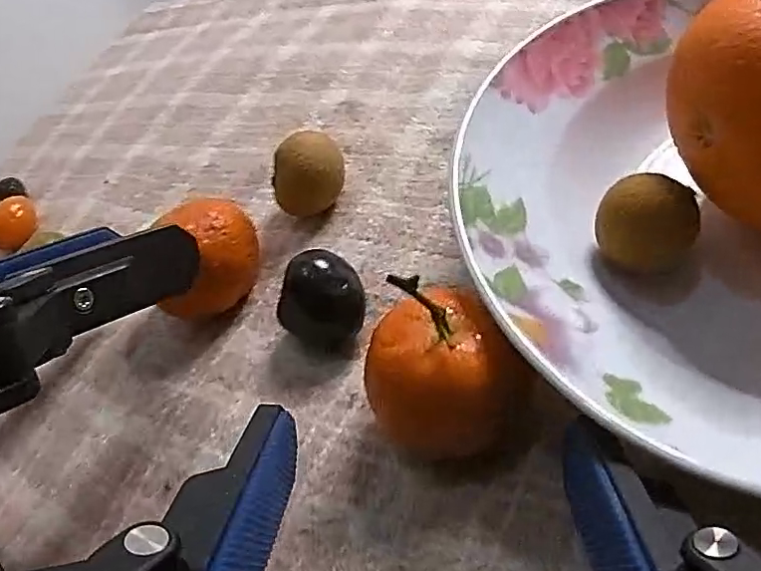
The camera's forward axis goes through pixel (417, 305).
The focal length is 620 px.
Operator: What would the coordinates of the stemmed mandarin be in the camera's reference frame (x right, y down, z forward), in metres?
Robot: (0.004, 0.020, 0.119)
